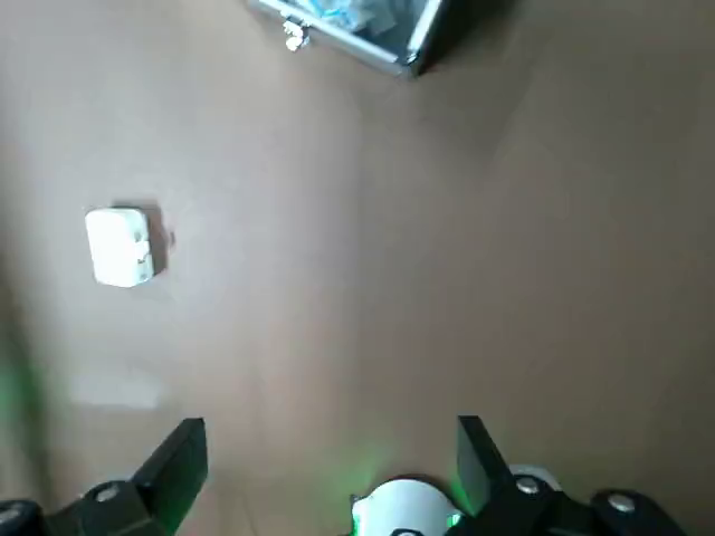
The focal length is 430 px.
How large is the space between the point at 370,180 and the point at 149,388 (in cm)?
51.6

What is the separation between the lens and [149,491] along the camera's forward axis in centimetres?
10.6

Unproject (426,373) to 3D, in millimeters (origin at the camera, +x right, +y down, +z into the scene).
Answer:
(100, 154, 643)

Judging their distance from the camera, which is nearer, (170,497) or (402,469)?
(170,497)

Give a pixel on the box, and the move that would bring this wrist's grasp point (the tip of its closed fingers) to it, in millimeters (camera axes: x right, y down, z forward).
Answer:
(120, 246), offset (-328, -88, 451)

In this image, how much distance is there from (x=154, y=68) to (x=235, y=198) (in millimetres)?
197

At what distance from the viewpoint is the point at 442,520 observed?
646 mm

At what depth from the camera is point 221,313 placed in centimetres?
66.6

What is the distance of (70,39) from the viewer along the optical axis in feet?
1.890

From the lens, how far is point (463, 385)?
2.102 ft

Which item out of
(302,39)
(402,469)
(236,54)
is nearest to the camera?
(302,39)

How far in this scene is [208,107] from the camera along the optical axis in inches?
22.63

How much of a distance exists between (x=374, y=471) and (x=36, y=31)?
0.811 metres

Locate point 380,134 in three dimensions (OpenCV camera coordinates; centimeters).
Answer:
(2.8, -17.3, 55.2)

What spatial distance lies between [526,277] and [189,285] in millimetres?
491

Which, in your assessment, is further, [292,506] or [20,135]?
[292,506]

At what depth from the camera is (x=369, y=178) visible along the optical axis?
0.570m

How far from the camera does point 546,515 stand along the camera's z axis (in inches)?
3.44
